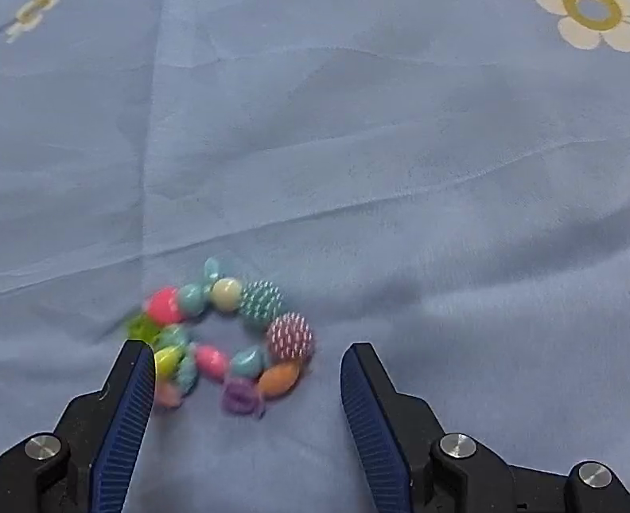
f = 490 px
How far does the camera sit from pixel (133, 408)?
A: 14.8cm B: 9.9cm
B
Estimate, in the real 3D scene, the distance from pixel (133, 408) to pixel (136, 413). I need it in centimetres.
0.4cm.
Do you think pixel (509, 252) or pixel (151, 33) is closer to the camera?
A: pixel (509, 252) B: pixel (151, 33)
A
